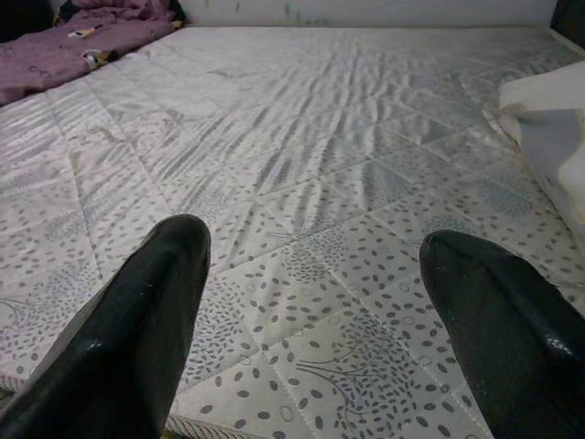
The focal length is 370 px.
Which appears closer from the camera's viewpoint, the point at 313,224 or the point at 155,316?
the point at 155,316

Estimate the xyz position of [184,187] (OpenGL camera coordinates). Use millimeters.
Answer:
(-153, 44, -509)

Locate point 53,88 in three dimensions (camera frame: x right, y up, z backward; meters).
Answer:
(-0.593, 0.321, -0.901)

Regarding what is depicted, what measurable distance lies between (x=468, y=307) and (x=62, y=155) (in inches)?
27.15

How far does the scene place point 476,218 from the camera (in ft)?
1.442

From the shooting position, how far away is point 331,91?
2.612ft

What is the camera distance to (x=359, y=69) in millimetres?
906

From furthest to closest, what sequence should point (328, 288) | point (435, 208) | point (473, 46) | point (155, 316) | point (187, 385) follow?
point (473, 46), point (435, 208), point (328, 288), point (187, 385), point (155, 316)

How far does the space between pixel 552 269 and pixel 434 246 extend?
1.178 ft

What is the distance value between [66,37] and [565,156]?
4.712 ft

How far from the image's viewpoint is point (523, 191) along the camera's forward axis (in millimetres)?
481

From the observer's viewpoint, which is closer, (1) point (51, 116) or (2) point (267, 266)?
(2) point (267, 266)

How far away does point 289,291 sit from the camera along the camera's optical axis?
35.5 centimetres

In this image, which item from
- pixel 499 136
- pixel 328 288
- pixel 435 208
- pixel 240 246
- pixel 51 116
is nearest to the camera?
pixel 328 288

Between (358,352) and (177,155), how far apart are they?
425mm

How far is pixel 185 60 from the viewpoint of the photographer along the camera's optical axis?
3.403 feet

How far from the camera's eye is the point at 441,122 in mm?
656

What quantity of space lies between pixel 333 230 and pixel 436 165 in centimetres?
21.9

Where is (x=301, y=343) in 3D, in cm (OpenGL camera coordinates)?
(0.5, -10.5, -30.9)

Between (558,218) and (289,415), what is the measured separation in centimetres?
38.6

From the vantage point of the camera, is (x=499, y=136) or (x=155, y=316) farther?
(x=499, y=136)

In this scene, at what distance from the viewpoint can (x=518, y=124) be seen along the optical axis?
53.6cm

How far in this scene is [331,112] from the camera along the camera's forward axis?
27.60 inches
